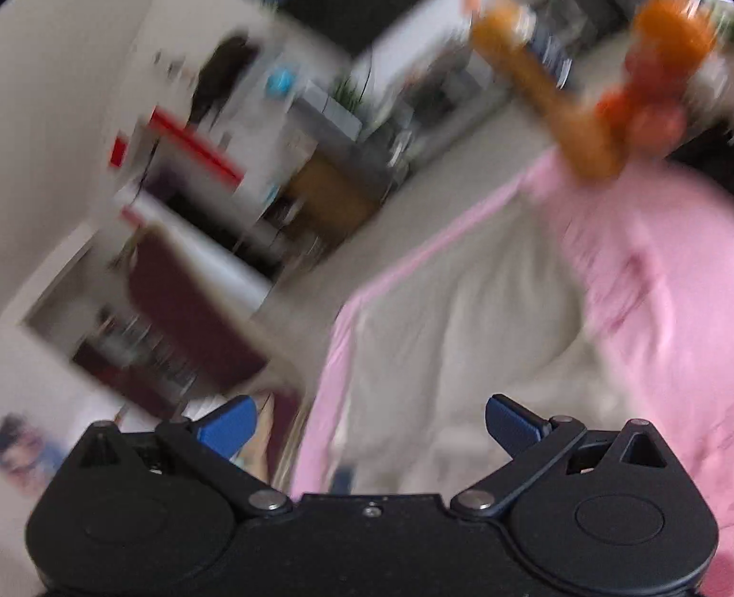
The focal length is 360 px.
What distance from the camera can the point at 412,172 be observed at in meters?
2.430

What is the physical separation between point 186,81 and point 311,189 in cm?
151.1

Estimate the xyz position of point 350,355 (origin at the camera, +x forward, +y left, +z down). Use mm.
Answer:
(676, 32, 108)

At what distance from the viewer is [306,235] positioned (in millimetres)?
2728

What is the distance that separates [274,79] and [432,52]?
1.082 meters

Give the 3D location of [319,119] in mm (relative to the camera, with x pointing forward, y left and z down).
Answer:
(2185, 326, -1209)

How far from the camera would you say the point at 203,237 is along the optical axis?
3.745 m

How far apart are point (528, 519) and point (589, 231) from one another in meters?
0.433

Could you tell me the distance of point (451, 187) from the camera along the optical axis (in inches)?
71.17

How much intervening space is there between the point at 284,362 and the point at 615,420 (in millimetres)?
649

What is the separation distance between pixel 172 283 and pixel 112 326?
178.87 inches

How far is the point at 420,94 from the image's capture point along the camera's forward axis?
6.708 feet

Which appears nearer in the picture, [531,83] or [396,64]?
[531,83]

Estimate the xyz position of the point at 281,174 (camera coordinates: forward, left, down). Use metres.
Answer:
(2.736, 0.699, -1.017)

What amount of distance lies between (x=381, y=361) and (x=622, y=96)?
1.824 ft

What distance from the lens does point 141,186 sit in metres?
3.252

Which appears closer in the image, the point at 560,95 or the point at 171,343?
the point at 560,95

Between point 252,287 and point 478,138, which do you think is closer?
point 478,138

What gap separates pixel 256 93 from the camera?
227.9 cm

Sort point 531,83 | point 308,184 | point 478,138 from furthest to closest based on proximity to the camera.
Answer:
point 308,184
point 478,138
point 531,83

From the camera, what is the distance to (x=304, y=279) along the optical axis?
118.70 inches

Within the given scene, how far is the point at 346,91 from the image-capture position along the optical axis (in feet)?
6.958

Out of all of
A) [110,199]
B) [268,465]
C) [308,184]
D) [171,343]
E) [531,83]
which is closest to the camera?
[531,83]
